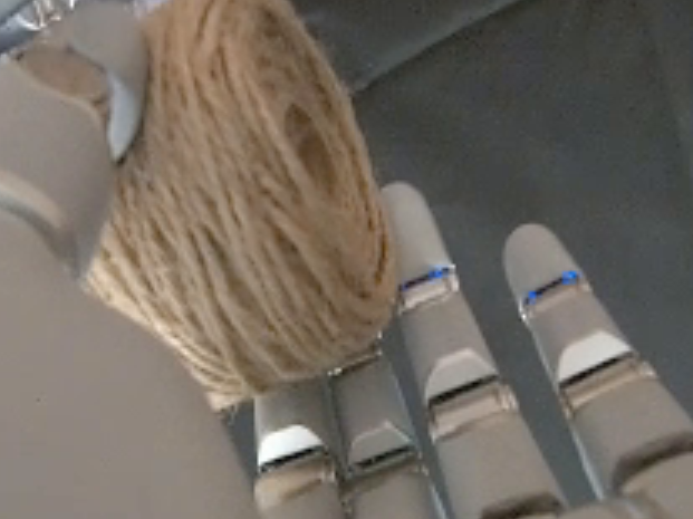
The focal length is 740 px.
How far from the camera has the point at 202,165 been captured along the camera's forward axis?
0.119m

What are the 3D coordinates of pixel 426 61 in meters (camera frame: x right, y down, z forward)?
(0.052, -0.118, 0.533)

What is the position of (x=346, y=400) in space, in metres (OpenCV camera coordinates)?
(0.000, 0.024, 0.132)

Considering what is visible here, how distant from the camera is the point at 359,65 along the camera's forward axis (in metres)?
0.565

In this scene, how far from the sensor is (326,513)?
0.118 metres

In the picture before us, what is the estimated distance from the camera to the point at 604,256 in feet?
1.541

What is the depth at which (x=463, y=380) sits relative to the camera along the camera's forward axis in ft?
0.417

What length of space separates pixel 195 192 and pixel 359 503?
54 mm

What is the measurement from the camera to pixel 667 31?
17.36 inches

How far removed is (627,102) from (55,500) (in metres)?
0.455

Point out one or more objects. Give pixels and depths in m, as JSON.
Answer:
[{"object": "spool", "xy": [249, 165], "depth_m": 0.120}]

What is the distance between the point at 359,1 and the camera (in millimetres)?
561

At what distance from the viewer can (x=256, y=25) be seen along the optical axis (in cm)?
12.5
